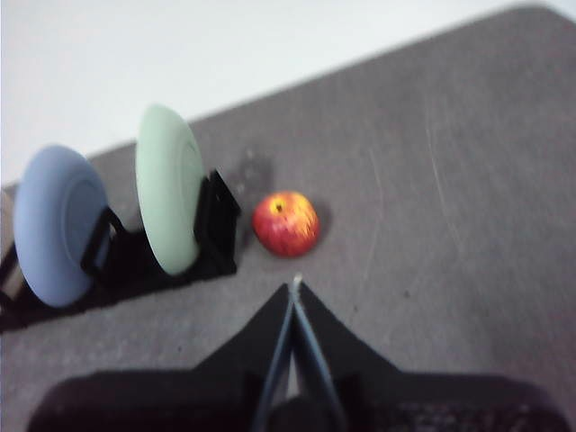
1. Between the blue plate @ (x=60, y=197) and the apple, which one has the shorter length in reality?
apple
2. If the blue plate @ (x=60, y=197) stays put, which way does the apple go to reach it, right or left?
left
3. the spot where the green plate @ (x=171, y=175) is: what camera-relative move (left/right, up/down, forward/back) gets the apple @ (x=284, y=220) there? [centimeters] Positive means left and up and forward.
[11.0, 4.5, -4.1]
